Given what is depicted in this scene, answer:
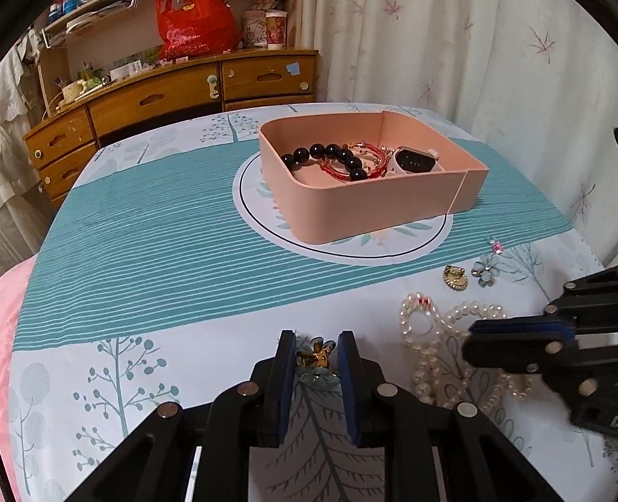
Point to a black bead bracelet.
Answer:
(331, 153)

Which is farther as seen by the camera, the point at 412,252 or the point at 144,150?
the point at 144,150

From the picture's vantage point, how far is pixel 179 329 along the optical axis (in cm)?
13.1

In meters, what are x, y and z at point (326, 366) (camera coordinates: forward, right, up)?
(0.115, 0.008, -0.054)

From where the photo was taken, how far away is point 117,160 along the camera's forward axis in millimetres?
279

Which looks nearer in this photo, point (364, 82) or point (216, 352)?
point (216, 352)

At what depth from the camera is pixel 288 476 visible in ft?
0.275

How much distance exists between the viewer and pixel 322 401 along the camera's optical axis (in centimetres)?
11.0

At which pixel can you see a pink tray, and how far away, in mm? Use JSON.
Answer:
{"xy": [378, 209], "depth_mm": 174}

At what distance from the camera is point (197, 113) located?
78.0 centimetres

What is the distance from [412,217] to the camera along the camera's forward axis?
0.196m

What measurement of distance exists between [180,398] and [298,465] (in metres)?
0.066

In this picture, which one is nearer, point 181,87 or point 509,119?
point 509,119

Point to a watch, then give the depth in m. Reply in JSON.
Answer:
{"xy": [414, 160], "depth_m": 0.226}

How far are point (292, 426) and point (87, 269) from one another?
19.3 centimetres

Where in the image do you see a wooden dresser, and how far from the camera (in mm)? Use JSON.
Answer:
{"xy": [164, 103], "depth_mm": 699}

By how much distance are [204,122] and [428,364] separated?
1.336 ft

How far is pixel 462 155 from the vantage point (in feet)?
0.687

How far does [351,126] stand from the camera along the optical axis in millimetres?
256

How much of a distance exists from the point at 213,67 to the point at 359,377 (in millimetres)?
953

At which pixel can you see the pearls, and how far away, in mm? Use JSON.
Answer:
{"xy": [425, 351], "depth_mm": 128}

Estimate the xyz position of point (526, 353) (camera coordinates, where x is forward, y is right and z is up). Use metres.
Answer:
(0.077, 0.093, -0.041)
